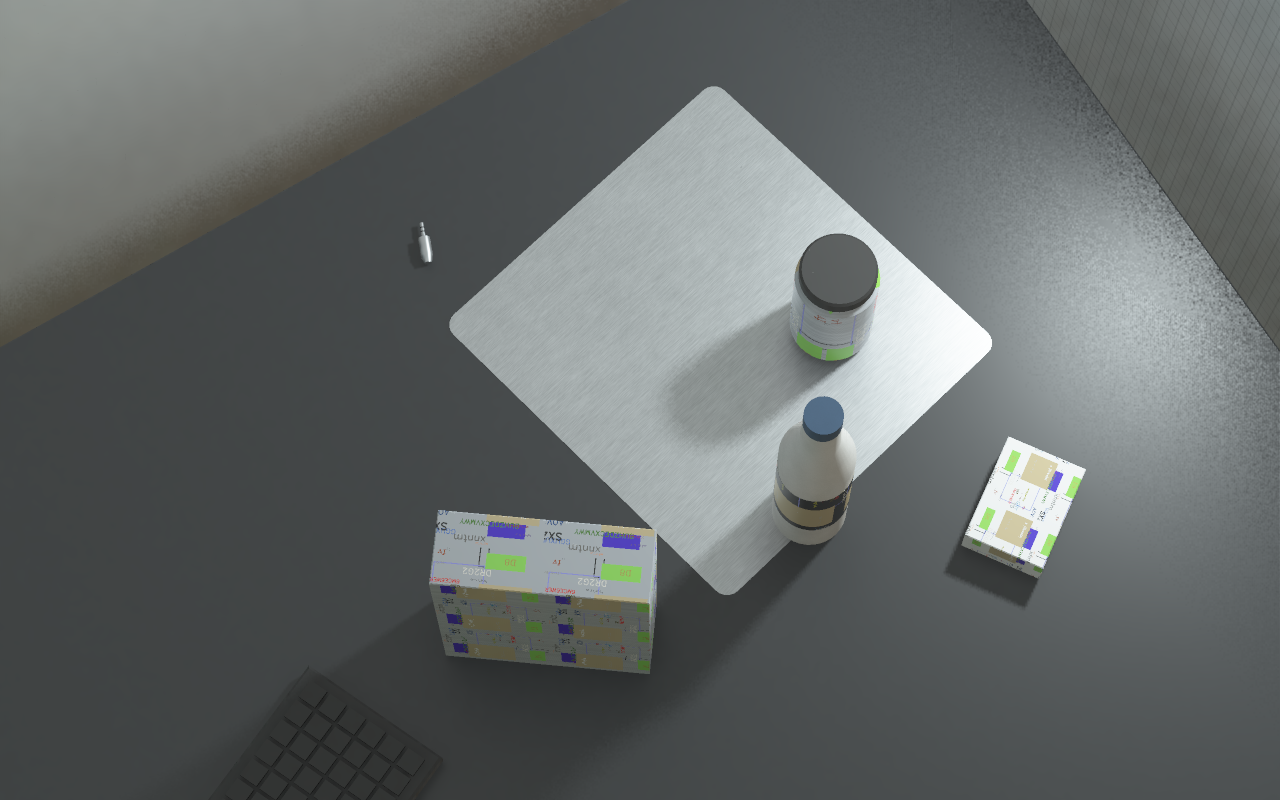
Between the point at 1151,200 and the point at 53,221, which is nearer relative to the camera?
the point at 1151,200

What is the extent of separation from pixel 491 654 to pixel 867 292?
410 mm

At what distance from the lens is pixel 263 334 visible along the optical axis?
2599 millimetres

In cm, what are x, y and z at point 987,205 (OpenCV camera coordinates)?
(28.9, -16.2, 263.5)

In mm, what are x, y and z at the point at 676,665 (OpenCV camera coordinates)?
(29, 210, 2506)

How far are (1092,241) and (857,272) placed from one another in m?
0.25

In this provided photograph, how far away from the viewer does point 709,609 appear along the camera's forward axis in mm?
2521

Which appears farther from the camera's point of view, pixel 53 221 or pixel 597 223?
pixel 53 221

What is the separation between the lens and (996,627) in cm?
251.5

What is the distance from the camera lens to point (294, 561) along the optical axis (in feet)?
8.32

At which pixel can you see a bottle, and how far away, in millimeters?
[814,474], 2391 millimeters

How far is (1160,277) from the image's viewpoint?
8.574 ft

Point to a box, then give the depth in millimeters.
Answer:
[545, 591], 2312 millimeters

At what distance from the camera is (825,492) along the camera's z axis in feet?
7.91

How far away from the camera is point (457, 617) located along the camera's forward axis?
239.6cm

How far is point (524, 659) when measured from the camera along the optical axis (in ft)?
8.19

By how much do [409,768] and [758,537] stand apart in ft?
1.10

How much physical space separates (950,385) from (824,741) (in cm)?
31.6
